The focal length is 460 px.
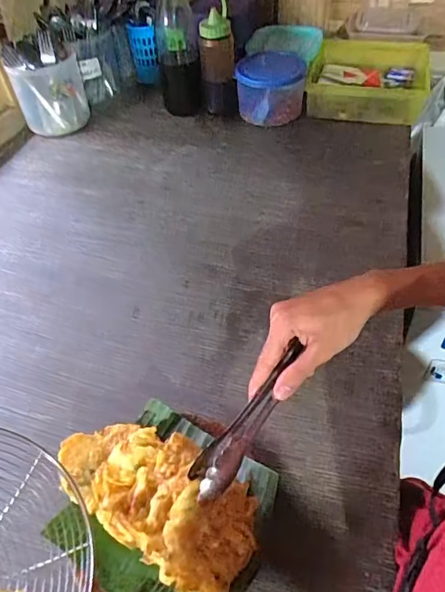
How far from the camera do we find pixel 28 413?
534 mm

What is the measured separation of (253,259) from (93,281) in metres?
0.24

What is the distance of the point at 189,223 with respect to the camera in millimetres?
743

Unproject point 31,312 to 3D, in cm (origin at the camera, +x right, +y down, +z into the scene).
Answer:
(-26.7, 2.4, 63.6)

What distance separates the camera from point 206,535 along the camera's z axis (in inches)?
15.00

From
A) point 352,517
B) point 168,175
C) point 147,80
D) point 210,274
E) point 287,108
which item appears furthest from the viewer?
point 147,80

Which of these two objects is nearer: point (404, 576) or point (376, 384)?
point (404, 576)

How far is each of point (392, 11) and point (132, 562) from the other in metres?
1.23

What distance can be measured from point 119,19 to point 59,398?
33.48 inches

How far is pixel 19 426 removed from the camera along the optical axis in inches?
20.59

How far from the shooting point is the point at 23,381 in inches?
22.17

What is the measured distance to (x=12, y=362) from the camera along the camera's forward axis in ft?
1.91

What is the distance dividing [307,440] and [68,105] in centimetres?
81.8

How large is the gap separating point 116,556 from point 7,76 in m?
0.89

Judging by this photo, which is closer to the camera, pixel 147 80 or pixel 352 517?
pixel 352 517

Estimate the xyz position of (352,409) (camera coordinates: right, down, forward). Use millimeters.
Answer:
(147, 128, 513)

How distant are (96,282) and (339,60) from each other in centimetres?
78.5

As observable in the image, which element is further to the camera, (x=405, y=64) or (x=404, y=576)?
(x=405, y=64)

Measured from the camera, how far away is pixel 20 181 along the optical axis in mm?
869

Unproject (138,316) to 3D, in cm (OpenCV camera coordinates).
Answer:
(-11.6, 2.8, 62.7)

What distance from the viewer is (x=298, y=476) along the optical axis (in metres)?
0.47

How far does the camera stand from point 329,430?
1.635 feet

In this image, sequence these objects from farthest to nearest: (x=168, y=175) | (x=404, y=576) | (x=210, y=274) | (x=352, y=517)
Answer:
1. (x=168, y=175)
2. (x=210, y=274)
3. (x=352, y=517)
4. (x=404, y=576)
